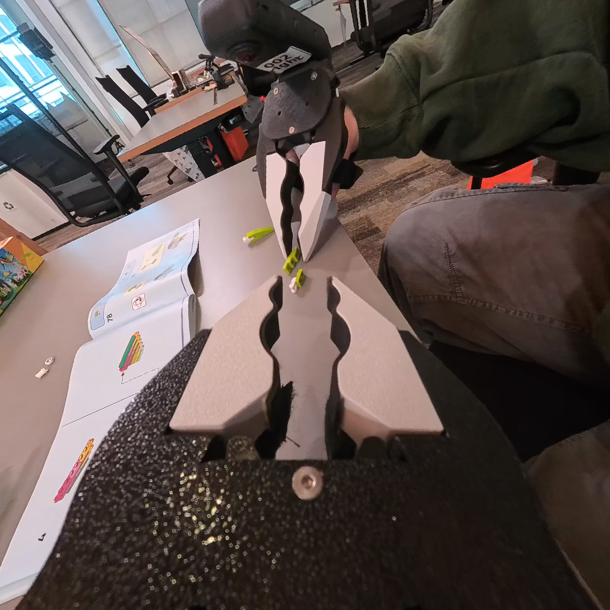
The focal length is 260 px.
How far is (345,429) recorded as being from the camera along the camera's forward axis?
75mm

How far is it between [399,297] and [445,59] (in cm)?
24.4

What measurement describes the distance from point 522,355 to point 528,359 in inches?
0.40

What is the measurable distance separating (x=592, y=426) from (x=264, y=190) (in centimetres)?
41.2

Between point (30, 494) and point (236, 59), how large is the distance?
1.150 ft

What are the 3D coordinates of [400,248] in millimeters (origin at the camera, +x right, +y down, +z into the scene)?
(133, -79, 358)

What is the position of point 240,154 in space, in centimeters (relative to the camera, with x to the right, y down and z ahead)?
(-67.0, -157.5, 267.9)

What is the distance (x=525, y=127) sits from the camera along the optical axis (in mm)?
257

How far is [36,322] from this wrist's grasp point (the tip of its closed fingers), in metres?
0.437

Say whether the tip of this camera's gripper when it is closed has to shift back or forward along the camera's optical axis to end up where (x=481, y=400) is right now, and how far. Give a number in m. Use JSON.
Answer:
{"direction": "forward", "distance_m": 0.159}

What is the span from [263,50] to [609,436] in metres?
0.390

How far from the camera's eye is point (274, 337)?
108 millimetres

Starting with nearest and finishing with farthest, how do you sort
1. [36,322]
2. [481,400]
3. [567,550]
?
[567,550]
[481,400]
[36,322]

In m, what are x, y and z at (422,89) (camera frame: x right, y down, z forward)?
(0.111, -0.204, 0.242)

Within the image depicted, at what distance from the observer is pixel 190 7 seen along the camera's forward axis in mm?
3783

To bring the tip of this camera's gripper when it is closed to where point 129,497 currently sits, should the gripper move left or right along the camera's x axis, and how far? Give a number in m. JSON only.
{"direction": "left", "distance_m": 0.035}

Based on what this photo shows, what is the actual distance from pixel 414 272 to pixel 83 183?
2.188 meters

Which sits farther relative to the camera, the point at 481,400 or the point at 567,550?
the point at 481,400

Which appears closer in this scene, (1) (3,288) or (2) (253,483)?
(2) (253,483)

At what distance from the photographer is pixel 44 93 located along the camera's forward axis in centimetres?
437.7

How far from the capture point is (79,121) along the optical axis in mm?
4823

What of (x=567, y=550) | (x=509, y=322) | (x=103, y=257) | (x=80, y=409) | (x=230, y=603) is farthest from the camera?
(x=103, y=257)

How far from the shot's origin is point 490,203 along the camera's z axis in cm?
32.4

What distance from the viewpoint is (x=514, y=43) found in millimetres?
221

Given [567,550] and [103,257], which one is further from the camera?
[103,257]

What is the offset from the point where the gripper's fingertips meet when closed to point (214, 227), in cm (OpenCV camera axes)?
(-13.2, -9.9, 22.1)

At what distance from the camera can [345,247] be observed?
0.251 metres
